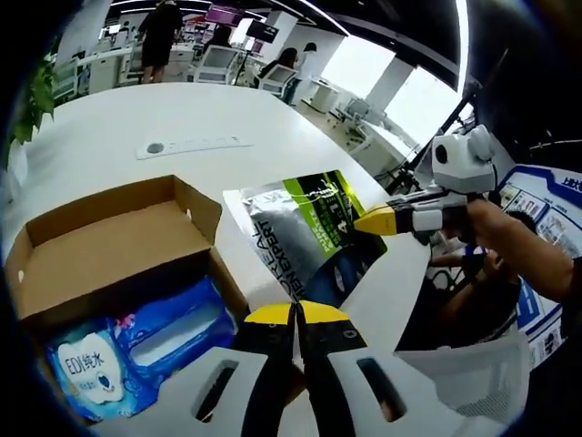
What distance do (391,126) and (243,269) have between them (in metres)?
4.896

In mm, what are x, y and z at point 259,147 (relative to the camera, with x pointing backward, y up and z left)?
(-483, 185, 100)

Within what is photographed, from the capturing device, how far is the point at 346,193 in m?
0.212

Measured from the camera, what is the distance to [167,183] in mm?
233

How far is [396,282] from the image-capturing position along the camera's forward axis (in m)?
0.385

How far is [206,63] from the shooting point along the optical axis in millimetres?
1543

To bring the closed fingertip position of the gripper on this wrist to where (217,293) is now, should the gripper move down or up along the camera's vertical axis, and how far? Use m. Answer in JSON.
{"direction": "down", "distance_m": 0.024}

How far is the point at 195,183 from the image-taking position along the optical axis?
0.311 meters

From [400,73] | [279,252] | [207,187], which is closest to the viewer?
[279,252]

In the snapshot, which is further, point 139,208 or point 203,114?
point 203,114

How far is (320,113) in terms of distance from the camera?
4.307 m

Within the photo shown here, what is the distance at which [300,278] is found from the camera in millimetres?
150

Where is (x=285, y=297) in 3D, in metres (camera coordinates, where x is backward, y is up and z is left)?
(-0.259, -0.114, 0.016)

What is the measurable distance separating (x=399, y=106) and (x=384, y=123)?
73.3 centimetres

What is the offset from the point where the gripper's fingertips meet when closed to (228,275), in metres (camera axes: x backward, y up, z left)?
(-0.028, 0.001, 0.056)

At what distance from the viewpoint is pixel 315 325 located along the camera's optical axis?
7.7 centimetres

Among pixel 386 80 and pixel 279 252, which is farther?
pixel 386 80

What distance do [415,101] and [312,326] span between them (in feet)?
17.046

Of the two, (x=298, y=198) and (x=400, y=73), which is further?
(x=400, y=73)

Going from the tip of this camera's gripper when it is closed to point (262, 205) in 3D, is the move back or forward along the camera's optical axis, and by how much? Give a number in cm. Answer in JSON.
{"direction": "forward", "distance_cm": 2.0}

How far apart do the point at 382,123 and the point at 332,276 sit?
174.03 inches

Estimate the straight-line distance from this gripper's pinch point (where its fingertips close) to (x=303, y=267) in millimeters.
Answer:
31

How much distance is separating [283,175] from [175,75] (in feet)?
9.217

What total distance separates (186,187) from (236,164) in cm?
20.7

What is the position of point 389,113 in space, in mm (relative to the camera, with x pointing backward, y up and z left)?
(-3870, 2577, -2287)

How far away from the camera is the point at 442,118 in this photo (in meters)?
3.107

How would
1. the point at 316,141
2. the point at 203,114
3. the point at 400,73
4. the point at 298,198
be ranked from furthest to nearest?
the point at 400,73
the point at 316,141
the point at 203,114
the point at 298,198
